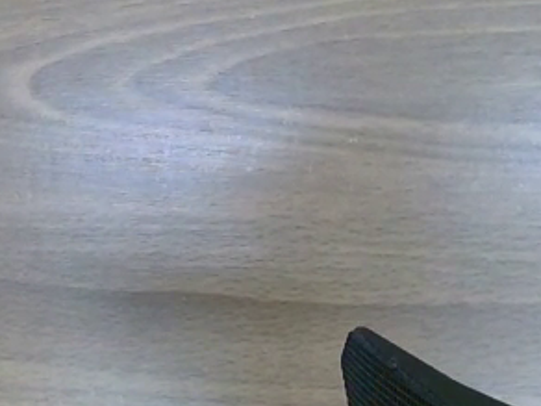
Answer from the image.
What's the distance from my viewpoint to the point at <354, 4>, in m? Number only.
0.221
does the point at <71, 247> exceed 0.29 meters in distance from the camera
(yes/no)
no
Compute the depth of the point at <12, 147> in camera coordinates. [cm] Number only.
22.5
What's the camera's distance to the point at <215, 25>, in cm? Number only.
22.3
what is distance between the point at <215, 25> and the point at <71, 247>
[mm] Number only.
82
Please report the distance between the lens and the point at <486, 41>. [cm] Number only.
22.1
